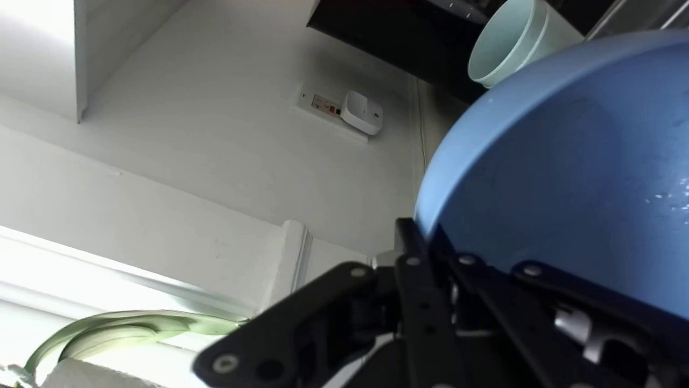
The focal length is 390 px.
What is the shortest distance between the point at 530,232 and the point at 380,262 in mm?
91

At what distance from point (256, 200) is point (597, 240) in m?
0.31

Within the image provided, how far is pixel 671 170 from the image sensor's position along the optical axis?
0.536 ft

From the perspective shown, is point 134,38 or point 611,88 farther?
point 134,38

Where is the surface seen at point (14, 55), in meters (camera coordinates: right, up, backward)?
(-0.271, 0.115, -0.322)

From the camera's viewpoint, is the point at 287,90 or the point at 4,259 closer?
the point at 4,259

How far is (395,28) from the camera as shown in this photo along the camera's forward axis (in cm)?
50.5

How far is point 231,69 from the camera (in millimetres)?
530

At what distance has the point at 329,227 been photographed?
0.43 m

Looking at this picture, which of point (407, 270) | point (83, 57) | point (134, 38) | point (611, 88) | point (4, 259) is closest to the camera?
point (407, 270)

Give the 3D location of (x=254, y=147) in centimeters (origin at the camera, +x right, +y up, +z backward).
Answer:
(-10.8, 5.7, -45.6)

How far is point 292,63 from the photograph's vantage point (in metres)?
0.60

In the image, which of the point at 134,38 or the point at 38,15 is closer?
the point at 38,15

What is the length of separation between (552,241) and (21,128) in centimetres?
41.7

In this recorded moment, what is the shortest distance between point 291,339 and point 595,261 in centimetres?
16.0

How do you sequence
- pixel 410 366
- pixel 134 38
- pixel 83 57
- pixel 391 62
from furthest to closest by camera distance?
pixel 391 62 > pixel 134 38 > pixel 83 57 > pixel 410 366

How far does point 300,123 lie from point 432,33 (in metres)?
0.20

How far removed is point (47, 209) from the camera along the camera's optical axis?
29.8 centimetres

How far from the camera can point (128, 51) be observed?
0.45m

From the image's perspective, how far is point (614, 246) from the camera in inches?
7.16

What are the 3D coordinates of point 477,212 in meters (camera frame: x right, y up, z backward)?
(0.058, -0.007, -0.177)

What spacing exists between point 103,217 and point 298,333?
0.28 meters

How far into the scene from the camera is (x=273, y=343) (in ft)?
0.30
